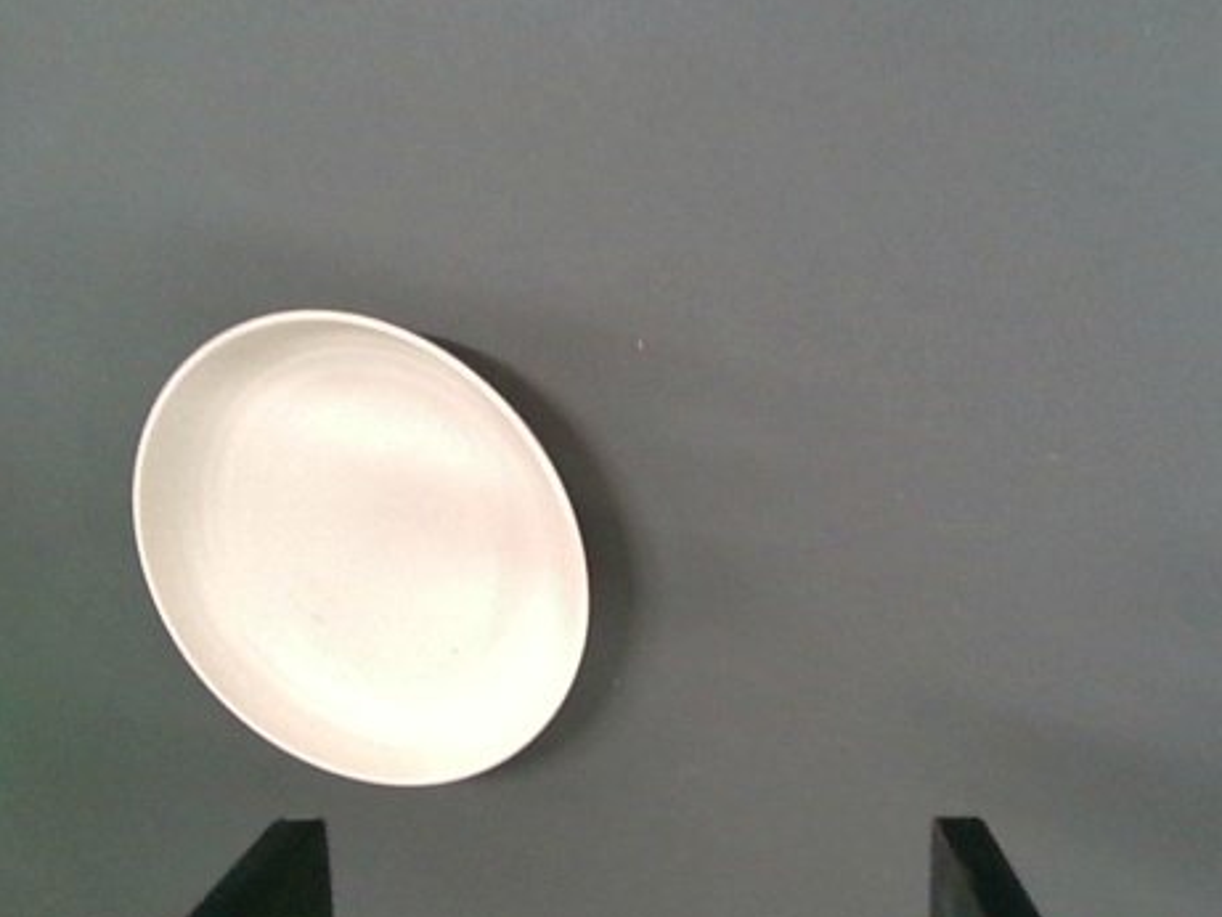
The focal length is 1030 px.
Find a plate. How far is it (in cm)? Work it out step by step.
Pixel: (361, 541)
Opposite edges: (180, 368), (540, 728)
Span in the image = √((540 - 180)² + (728 - 368)²) = 509 px
Real span ≈ 19.5 cm
Depth = focal length · real span / span in the image = 1030 · 19.5 / 509 = 39.5 cm
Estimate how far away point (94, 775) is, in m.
0.509
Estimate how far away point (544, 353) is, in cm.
38.2
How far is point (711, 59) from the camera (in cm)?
33.5
